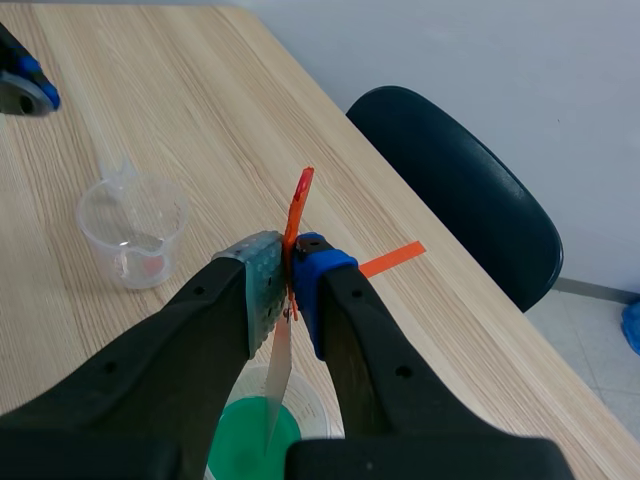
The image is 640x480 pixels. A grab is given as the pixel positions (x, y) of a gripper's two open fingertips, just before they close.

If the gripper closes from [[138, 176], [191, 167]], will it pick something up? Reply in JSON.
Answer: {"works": false, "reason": "misses"}

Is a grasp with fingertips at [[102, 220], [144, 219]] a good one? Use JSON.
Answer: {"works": false, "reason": "too_narrow"}

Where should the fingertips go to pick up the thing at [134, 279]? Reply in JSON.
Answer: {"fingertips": [[69, 238], [113, 233]]}

